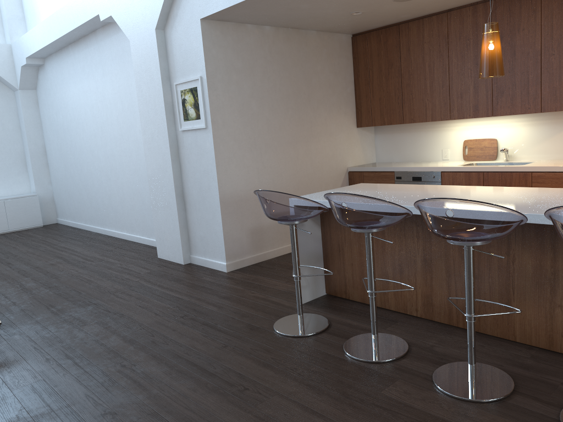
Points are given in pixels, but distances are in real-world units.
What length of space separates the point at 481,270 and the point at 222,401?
5.71 ft

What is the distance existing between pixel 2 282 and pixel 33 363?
8.49 feet

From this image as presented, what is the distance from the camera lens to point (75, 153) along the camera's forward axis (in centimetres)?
819

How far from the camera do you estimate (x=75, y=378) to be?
2987mm

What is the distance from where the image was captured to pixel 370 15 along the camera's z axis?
5133 millimetres

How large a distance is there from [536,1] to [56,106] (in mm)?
7402

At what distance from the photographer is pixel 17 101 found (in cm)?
911

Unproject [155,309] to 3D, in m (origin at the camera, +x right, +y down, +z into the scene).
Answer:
(-1.06, 0.83, 4.10)

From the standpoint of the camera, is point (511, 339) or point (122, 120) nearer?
point (511, 339)

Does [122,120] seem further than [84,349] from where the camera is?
Yes

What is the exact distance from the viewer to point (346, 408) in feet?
7.93

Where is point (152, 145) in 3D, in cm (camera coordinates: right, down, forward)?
(-147, -75, 555)

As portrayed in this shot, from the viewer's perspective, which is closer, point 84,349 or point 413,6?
point 84,349

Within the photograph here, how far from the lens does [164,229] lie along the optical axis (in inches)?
224

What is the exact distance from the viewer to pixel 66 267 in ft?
19.1

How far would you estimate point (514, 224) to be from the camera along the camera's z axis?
2260 millimetres

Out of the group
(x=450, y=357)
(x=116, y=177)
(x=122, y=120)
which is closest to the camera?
(x=450, y=357)

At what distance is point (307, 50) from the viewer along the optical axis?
5609 mm

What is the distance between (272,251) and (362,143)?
2007 mm

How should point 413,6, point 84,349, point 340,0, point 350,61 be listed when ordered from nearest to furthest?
point 84,349, point 340,0, point 413,6, point 350,61

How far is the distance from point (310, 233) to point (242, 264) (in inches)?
80.3

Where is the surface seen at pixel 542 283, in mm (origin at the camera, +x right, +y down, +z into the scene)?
(1484, 414, 2773)

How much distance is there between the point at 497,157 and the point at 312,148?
2.06 metres
